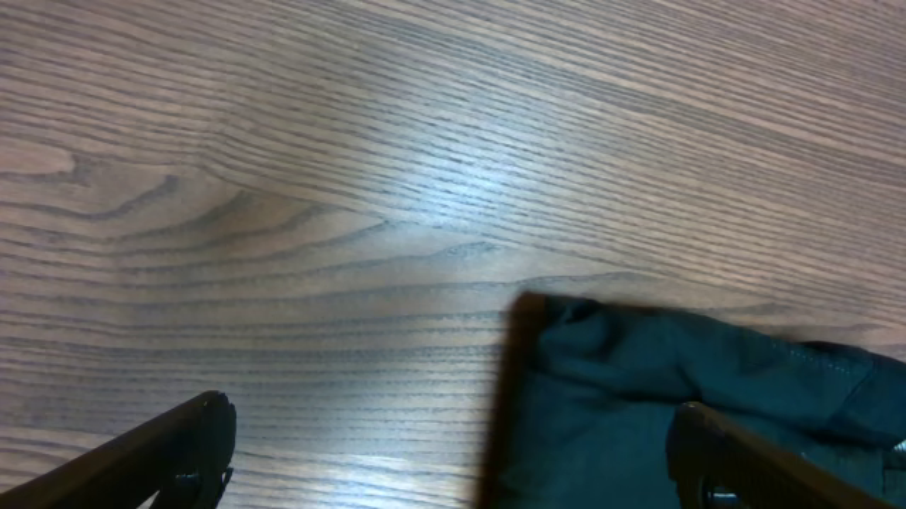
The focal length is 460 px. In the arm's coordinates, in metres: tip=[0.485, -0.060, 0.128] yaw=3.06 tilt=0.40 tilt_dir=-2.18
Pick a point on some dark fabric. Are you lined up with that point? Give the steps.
Dark fabric: at (624, 362)
Spot straight below the gripper: (395, 294)
Gap right in the image ~ 0.111 m
Gap up in the image ~ -0.034 m
Image right, in the arm's axes = (cos(yaw), sin(yaw)) = (cos(3.06), sin(3.06)) = (-0.997, 0.082)
Image up, in the arm's axes = (-sin(yaw), cos(yaw)) = (-0.082, -0.997)
Move = gap right * image right + gap up * image up = 0.111 * (-0.997, 0.082) + (-0.034) * (-0.082, -0.997) = (-0.108, 0.043) m
Target = tip + move = (0.485, -0.060) + (-0.108, 0.043) = (0.377, -0.017) m
Length of the move = sqrt((-0.108)**2 + 0.043**2) = 0.116 m
Lined up (within 0.02 m)? 0.116 >= 0.02, so no
